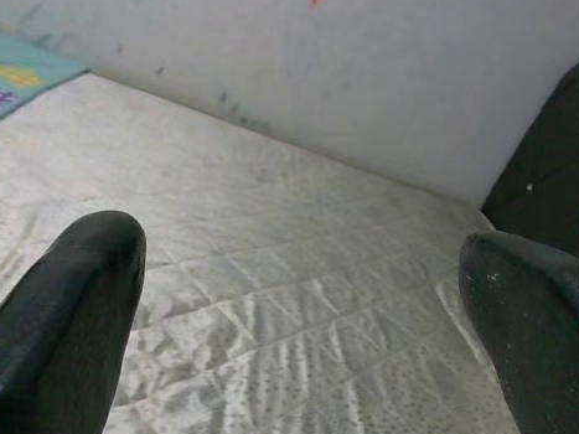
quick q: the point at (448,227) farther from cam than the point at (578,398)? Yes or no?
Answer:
Yes
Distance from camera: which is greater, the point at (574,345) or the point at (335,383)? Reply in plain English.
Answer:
The point at (335,383) lies farther out.
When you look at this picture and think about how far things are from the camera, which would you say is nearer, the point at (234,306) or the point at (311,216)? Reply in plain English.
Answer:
It's the point at (234,306).
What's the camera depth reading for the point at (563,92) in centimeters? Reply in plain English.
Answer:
About 137.1 cm from the camera.
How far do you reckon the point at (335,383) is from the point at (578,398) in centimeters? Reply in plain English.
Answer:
~65.6 cm
